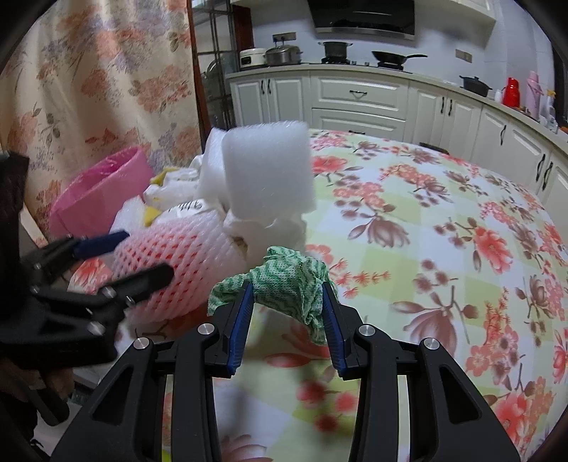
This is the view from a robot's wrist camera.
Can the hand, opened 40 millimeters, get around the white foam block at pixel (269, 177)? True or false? false
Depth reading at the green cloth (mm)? 115 millimeters
